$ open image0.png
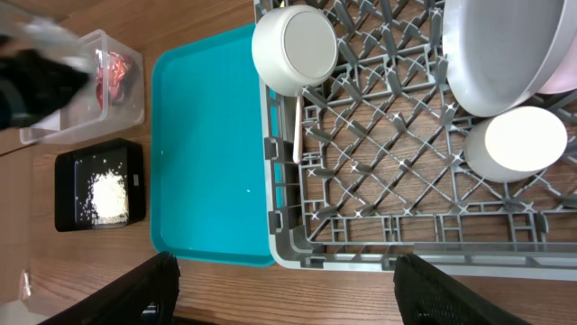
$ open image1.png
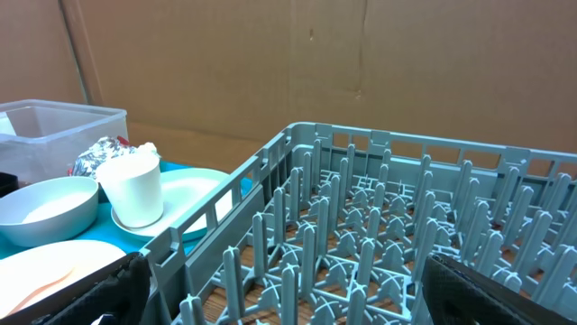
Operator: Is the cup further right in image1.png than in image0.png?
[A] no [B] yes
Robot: A
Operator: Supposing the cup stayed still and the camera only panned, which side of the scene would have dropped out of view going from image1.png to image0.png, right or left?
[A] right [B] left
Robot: A
